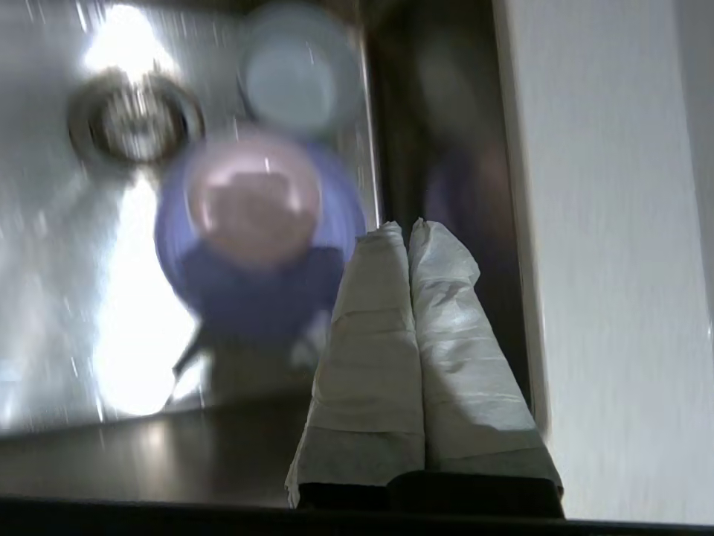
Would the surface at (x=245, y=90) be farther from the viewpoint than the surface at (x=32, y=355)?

yes

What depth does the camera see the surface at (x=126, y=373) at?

The surface at (x=126, y=373) sits about 433 millimeters away.

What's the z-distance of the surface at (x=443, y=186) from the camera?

Somewhere near 424 millimeters.

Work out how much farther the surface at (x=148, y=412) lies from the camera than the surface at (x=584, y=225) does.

Roughly 89 millimeters.

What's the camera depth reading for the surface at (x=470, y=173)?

Its depth is about 386 millimeters.

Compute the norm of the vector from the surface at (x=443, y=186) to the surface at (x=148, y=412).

It comes to 333 millimeters.

